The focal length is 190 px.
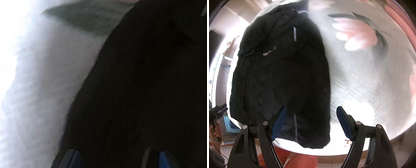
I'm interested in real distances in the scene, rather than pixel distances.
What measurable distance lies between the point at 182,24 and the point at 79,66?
0.14 meters

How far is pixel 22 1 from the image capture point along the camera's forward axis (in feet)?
0.68

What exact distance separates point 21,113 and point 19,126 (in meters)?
0.01

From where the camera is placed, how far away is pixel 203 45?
22.9 centimetres

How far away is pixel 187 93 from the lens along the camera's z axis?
210mm

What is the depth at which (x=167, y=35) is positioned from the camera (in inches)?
8.71

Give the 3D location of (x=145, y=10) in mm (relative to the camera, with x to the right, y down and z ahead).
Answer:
(48, -89, 212)

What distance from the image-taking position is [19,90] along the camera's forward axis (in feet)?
0.61

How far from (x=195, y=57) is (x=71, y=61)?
152 mm

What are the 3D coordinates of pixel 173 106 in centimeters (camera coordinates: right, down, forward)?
(7.7, 2.5, 20.2)

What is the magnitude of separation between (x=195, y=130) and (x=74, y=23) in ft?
0.62

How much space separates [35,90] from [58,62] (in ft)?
0.12

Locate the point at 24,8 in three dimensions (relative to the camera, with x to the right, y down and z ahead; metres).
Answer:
(-0.096, -0.092, 0.205)

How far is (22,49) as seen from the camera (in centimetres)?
19.2

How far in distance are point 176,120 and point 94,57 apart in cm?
11.4

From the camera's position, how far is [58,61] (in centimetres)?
19.8

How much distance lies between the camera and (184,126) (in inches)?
7.89

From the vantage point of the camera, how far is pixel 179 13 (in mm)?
227
